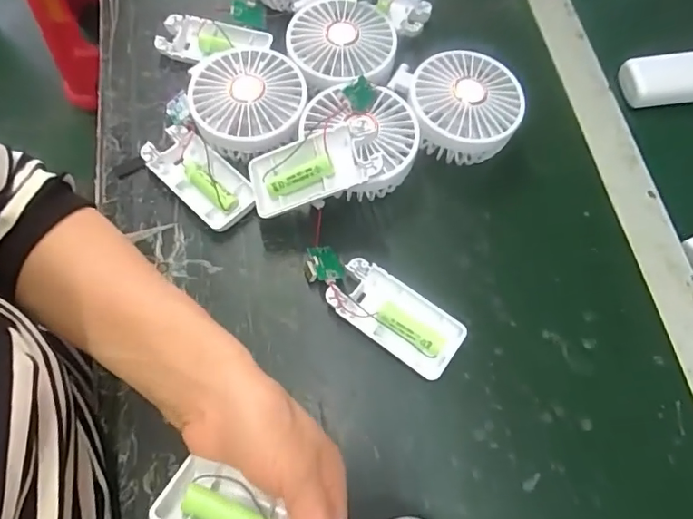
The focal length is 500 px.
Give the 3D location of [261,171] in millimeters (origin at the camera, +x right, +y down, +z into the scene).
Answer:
(-59, -62, 353)

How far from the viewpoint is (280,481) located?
23.5 centimetres

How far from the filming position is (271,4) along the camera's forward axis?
449mm

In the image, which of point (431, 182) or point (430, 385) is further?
point (431, 182)

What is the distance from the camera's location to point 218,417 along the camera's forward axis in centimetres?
25.2

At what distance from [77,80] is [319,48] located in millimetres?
1058

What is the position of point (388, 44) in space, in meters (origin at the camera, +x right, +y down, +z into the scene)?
(0.033, -0.171, 0.400)

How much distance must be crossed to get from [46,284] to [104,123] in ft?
0.611

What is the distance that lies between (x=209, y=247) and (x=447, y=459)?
0.727 feet

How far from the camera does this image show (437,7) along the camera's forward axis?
1.568ft

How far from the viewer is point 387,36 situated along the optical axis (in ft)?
1.322

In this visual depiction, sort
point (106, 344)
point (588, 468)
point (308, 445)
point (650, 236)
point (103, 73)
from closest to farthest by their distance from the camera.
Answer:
point (308, 445)
point (106, 344)
point (588, 468)
point (650, 236)
point (103, 73)

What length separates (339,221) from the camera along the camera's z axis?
0.379 m

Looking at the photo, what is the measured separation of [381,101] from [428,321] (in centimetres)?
16.7

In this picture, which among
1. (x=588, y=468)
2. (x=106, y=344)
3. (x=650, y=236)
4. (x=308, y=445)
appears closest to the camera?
(x=308, y=445)

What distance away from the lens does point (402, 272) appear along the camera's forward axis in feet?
1.197

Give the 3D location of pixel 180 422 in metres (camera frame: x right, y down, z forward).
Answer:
(-0.090, 0.088, 0.271)

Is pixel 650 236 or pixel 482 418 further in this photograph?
pixel 650 236

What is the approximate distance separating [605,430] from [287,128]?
11.84 inches

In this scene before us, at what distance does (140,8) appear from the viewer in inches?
17.95

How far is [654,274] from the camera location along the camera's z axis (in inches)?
14.98

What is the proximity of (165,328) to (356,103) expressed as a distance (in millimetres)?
202

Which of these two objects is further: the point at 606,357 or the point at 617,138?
the point at 617,138
